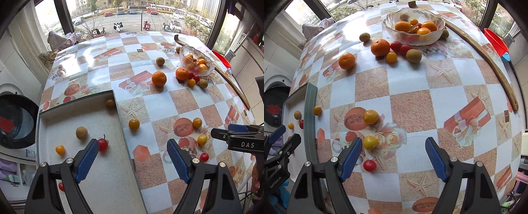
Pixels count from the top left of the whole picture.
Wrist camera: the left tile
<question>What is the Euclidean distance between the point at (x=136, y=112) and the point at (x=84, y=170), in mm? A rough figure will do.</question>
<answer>159 millimetres</answer>
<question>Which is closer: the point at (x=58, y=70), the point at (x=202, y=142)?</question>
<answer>The point at (x=202, y=142)</answer>
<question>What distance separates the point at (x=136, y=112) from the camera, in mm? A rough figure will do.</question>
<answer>212 millimetres</answer>
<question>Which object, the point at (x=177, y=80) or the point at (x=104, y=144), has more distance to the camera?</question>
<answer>The point at (x=177, y=80)</answer>
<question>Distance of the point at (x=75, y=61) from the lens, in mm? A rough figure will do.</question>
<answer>304 millimetres</answer>
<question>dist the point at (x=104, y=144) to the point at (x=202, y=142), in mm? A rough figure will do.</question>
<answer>189 millimetres</answer>
